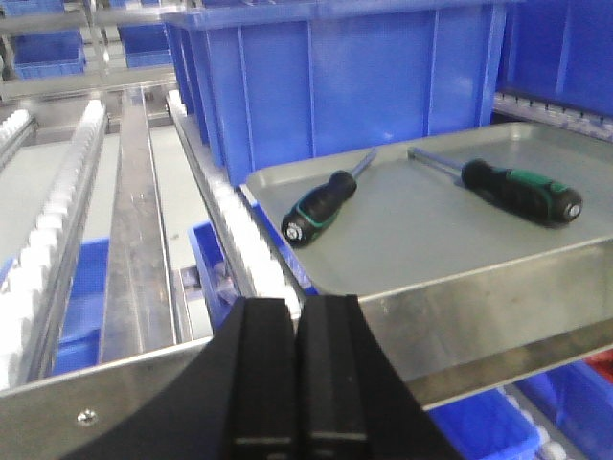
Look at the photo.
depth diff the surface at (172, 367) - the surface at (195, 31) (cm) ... -21.2
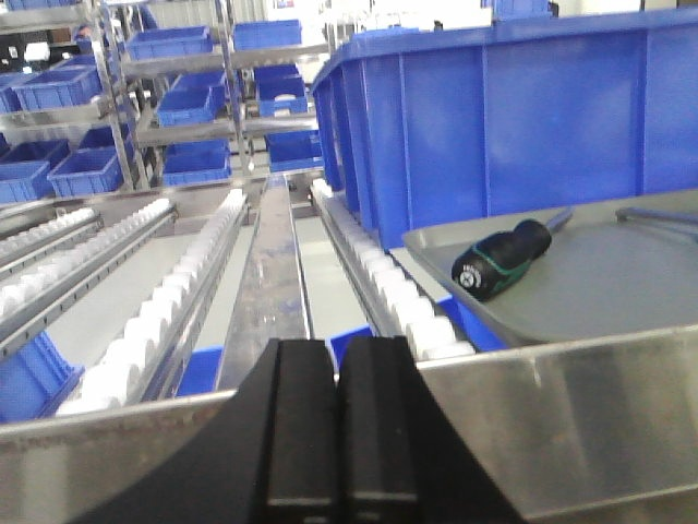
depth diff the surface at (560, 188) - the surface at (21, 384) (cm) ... -48.4
